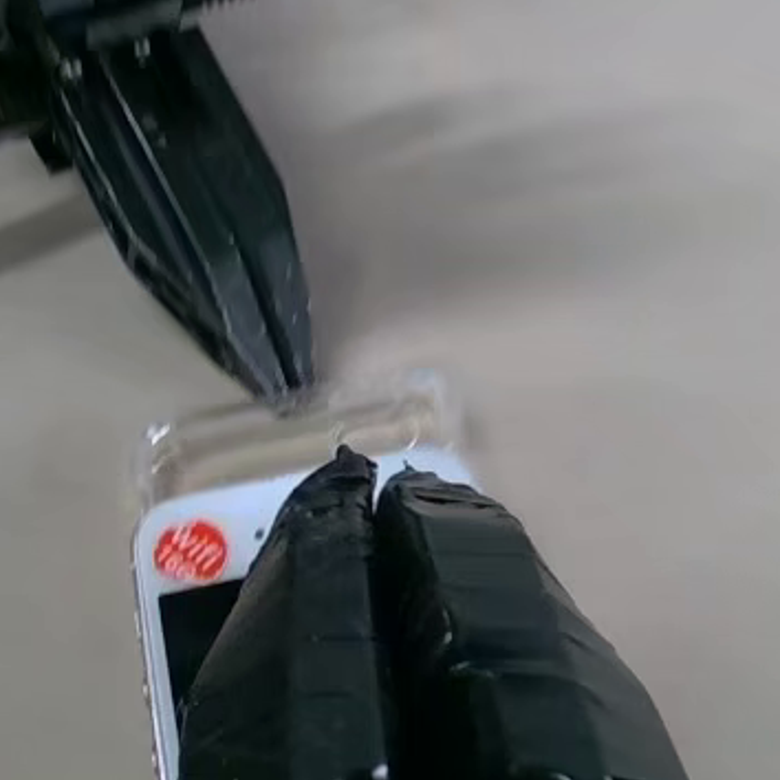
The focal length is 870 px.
From this photo, how wide is the little red sticker? Answer in mm. Answer in a sentence.
The estimated width of the little red sticker is 12 millimetres.

Tell me the distance from the viewpoint to the little red sticker. Answer in mm. Answer in a sentence.
The depth at the little red sticker is 141 millimetres.

